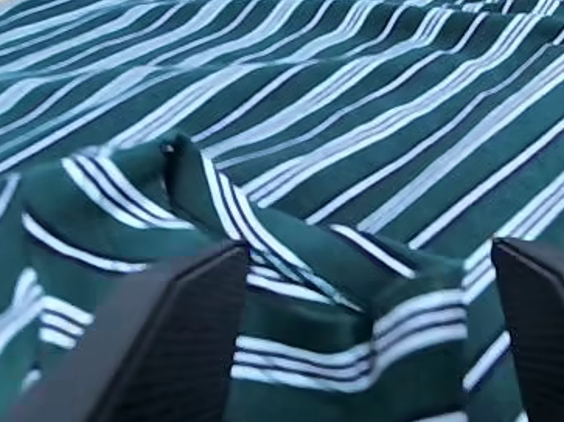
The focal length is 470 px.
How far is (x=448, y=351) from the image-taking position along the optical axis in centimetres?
11.5

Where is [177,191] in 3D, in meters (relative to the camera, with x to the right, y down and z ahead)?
(-0.034, -0.006, 0.158)

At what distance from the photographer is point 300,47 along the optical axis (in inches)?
9.48

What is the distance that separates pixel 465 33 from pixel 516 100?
54 mm

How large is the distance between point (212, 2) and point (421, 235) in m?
0.196

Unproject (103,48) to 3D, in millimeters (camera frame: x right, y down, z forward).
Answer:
(-89, -81, 252)

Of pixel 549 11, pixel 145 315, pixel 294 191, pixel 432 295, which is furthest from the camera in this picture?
pixel 549 11

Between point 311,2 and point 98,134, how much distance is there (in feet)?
0.454

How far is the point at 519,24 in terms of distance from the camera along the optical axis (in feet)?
0.744

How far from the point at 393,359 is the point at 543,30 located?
0.194 m

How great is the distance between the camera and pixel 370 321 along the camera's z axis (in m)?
0.128

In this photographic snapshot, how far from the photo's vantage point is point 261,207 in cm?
15.4

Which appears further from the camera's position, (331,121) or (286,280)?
(331,121)

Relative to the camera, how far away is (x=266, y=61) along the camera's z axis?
9.09 inches

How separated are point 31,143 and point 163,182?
6.9cm

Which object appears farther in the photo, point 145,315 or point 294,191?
point 294,191

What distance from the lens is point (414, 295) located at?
125mm

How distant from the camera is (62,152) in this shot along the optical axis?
189 millimetres

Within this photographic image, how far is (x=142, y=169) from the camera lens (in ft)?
0.517

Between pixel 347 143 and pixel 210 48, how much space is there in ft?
0.338

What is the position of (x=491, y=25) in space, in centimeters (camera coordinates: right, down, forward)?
(10.4, -9.2, 22.8)

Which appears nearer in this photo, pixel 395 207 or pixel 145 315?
pixel 145 315

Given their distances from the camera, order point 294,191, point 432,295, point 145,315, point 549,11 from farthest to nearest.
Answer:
point 549,11 → point 294,191 → point 432,295 → point 145,315
